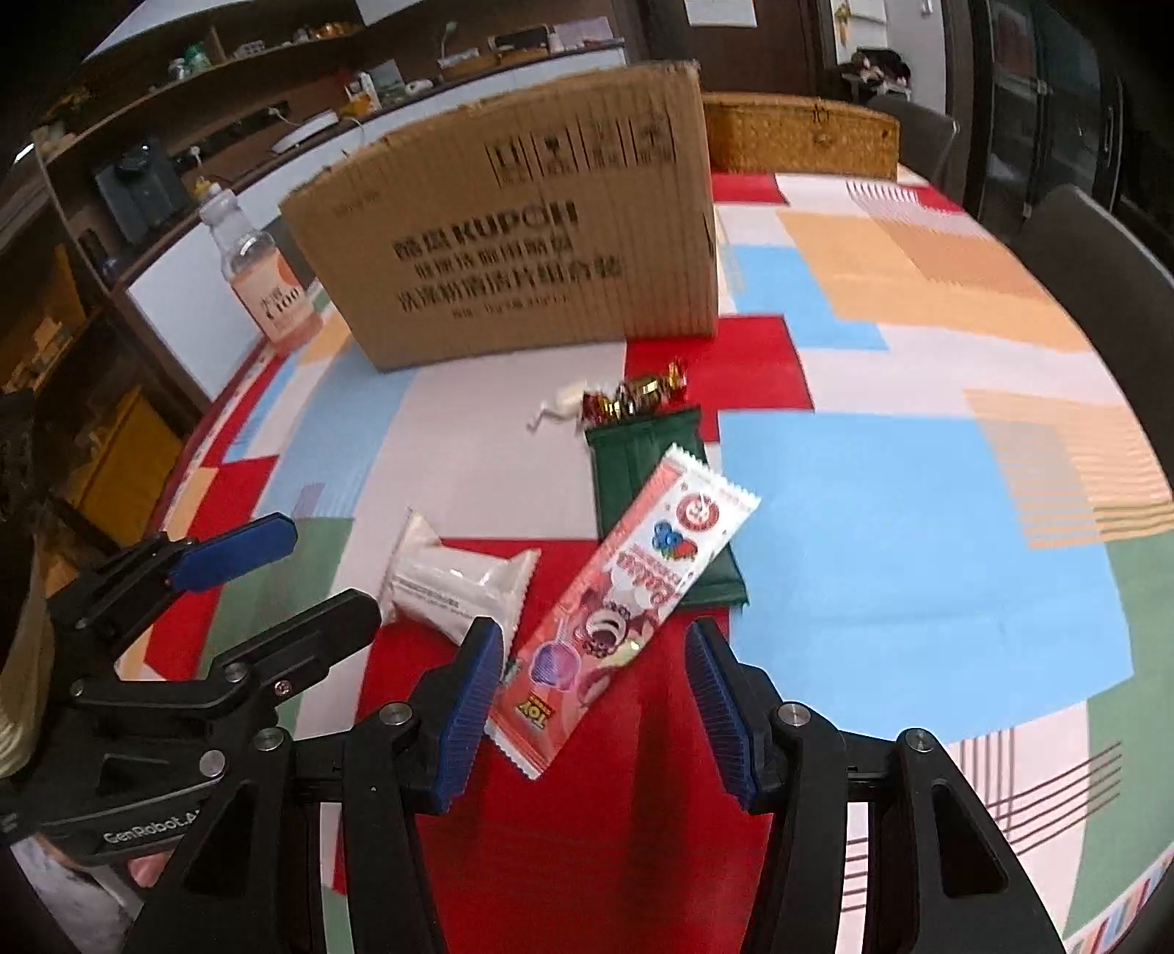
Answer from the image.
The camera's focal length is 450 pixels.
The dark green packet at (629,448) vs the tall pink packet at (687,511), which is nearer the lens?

the tall pink packet

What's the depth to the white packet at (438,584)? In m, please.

0.157 m

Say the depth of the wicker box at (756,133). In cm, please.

35.8 cm

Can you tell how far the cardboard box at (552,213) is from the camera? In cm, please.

18.1 cm

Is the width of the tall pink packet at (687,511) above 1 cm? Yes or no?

yes

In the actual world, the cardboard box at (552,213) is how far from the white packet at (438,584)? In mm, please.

172 mm

